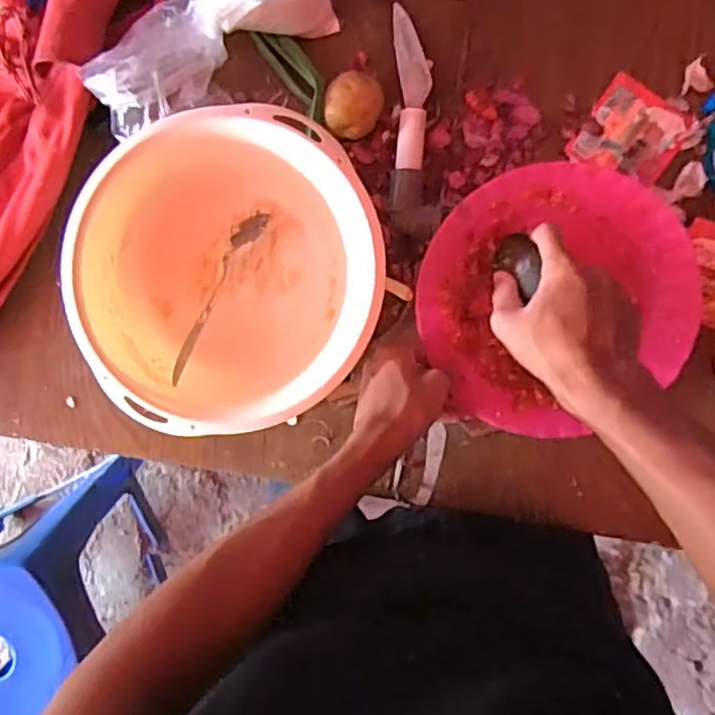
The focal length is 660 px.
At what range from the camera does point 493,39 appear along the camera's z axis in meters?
0.615

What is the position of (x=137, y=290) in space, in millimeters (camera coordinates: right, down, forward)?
(-202, -61, 575)

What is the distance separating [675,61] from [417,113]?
22.8 cm

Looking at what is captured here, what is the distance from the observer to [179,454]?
611mm

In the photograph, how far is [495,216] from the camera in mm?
586

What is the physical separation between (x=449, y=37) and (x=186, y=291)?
1.072 ft

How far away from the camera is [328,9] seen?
1.921 ft

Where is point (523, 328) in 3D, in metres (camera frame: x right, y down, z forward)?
(0.112, -0.021, 0.498)

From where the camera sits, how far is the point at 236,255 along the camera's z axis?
0.575 m

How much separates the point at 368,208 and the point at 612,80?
0.269 m

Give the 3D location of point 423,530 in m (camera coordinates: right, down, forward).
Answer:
(0.043, 0.126, 0.498)

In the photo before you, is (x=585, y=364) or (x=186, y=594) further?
(x=585, y=364)

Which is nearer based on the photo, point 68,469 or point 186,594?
point 186,594

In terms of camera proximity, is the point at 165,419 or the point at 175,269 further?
the point at 175,269

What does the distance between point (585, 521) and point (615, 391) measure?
0.243 m

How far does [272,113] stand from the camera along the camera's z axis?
0.508 metres

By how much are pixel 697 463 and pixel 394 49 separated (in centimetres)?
41.8

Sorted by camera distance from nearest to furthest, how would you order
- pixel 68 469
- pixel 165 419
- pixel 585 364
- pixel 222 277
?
pixel 585 364, pixel 165 419, pixel 222 277, pixel 68 469

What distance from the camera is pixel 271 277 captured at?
602mm

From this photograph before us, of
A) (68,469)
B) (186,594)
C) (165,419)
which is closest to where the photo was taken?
(186,594)

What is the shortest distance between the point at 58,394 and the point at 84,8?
33.9cm

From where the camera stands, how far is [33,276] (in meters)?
0.583

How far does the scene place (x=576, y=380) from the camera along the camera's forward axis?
454 millimetres
